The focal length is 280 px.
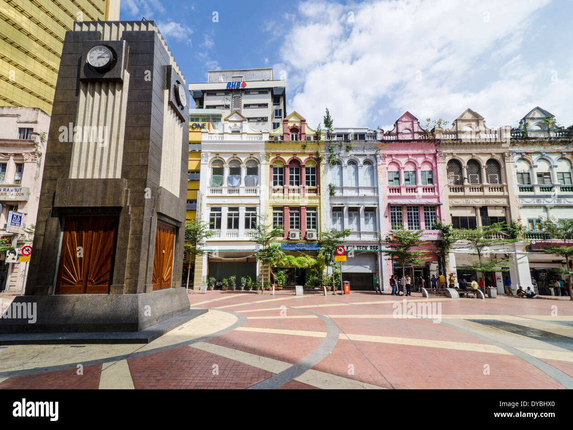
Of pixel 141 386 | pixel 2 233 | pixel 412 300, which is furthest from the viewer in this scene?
pixel 2 233

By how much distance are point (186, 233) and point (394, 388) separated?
2193 centimetres

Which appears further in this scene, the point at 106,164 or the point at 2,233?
the point at 2,233

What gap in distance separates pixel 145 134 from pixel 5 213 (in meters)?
26.1

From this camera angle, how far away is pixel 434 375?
176 inches

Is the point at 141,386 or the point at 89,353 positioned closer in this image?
the point at 141,386

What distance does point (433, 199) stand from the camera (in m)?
25.7

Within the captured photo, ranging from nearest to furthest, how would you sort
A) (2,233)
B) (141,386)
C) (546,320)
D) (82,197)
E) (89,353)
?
(141,386) → (89,353) → (82,197) → (546,320) → (2,233)

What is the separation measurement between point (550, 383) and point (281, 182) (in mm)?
23756

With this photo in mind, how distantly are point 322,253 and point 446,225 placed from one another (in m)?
11.0

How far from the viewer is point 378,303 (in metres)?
15.1

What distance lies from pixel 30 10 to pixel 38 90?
8663 millimetres

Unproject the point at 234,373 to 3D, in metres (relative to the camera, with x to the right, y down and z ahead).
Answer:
(-0.81, 2.47, 4.38)

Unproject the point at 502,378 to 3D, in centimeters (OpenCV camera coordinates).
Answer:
(339, 255, 445)

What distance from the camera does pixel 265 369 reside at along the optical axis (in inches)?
181

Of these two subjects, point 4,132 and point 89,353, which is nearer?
point 89,353

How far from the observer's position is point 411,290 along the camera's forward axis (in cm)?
2489

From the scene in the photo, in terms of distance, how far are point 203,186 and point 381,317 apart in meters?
20.5

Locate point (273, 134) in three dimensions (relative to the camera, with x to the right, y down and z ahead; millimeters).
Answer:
(-1335, -7943, 27733)

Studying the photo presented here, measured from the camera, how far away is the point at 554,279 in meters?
24.3

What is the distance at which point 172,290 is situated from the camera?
30.3ft

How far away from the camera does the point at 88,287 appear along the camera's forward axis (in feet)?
23.7
